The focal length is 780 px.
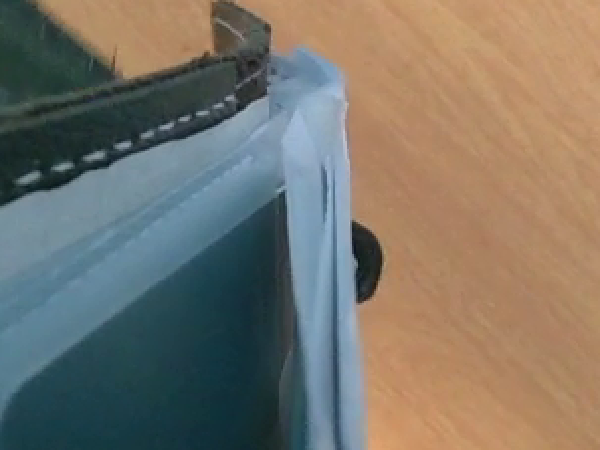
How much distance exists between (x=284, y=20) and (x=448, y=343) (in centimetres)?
22.7

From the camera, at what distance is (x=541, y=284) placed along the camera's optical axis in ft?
1.561

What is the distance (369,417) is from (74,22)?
286mm

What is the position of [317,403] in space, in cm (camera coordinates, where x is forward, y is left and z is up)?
(8.5, -0.2, -2.0)

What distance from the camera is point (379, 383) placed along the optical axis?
16.96 inches

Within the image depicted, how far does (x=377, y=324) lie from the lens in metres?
0.444

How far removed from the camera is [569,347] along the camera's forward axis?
46.3 cm

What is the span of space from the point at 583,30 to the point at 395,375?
29.3 centimetres

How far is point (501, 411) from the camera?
0.439 meters

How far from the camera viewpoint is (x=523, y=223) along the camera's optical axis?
0.489 meters

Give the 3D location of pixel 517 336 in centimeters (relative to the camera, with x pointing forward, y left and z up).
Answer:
(45.9, -13.1, -6.7)

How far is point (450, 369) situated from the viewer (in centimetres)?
44.3

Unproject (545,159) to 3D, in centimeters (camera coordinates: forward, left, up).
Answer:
(51.1, -16.1, 4.2)

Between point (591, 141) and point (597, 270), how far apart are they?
92 mm

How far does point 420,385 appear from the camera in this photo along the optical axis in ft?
1.428

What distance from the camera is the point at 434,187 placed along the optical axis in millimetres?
485
